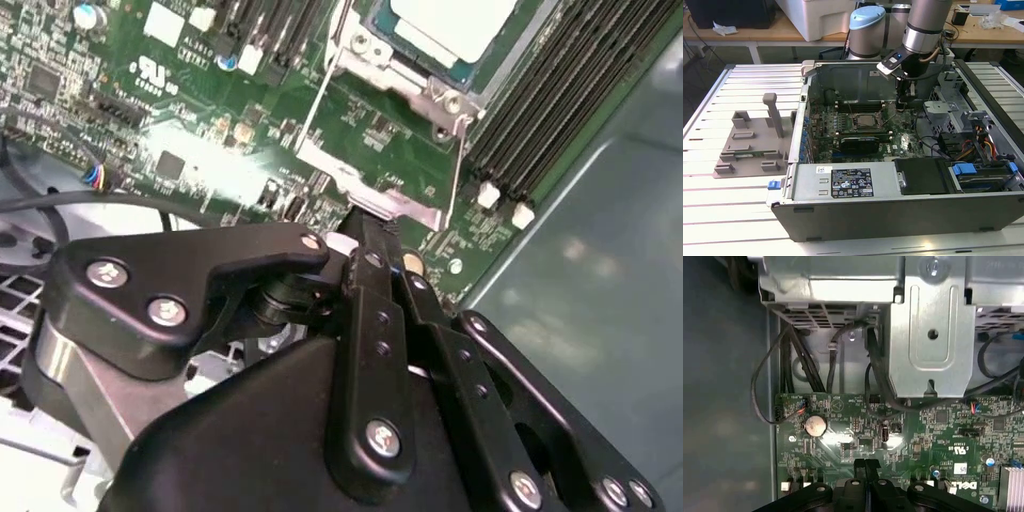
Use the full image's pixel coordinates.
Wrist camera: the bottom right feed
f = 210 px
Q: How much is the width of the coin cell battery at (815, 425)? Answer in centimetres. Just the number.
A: 2.1
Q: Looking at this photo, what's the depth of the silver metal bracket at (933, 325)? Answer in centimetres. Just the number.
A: 12.0
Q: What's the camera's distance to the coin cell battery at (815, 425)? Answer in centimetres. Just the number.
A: 20.3
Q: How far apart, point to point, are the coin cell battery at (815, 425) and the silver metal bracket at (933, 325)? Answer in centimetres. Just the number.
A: 13.7
